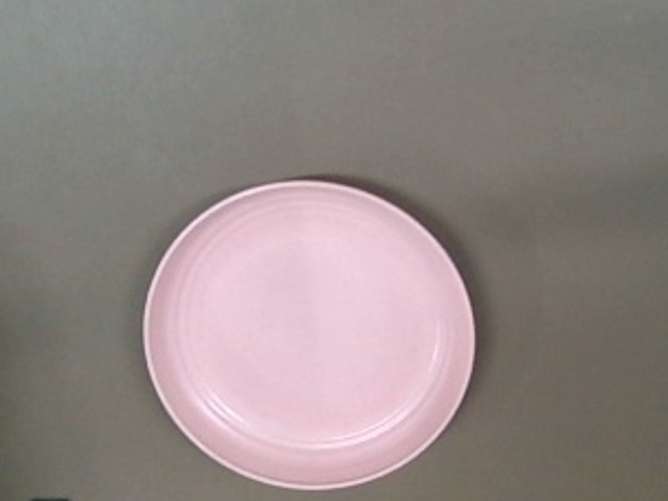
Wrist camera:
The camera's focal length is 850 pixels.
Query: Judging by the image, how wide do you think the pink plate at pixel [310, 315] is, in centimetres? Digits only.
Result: 19.7
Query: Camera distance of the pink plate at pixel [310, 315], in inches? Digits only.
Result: 20.7
